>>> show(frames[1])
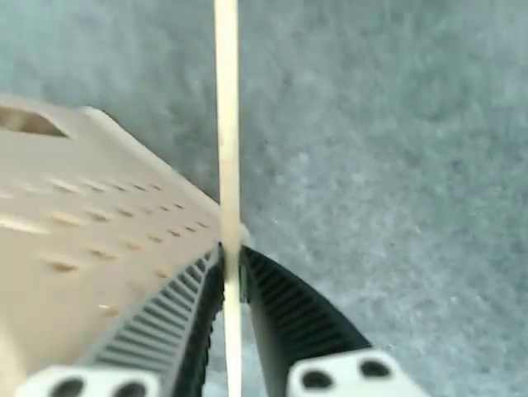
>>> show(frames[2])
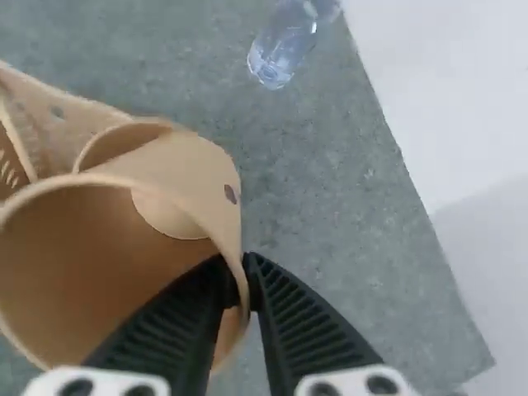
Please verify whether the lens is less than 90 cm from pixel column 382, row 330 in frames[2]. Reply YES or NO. YES.
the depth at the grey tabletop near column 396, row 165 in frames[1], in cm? 16.8
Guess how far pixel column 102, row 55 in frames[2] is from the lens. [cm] 39.2
